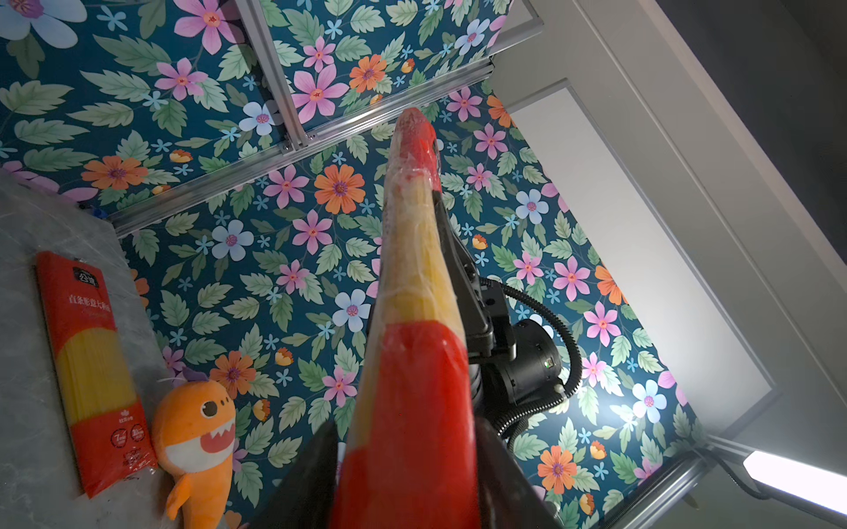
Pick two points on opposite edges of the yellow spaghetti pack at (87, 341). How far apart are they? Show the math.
True size ≈ 28.0 cm
Edges: (67, 259), (121, 479)
Size in the image = √((121 - 67)² + (479 - 259)²) = 227 px
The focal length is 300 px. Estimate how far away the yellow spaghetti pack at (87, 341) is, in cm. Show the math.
Distance = focal length · true size / size in the image = 300 · 28.0 / 227 = 37.0 cm
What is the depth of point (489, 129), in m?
0.78
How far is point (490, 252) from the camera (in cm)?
71.3
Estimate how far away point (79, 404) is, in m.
0.34
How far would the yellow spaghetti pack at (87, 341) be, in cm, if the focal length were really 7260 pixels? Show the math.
Distance = focal length · true size / size in the image = 7260 · 28.0 / 227 = 895.5 cm
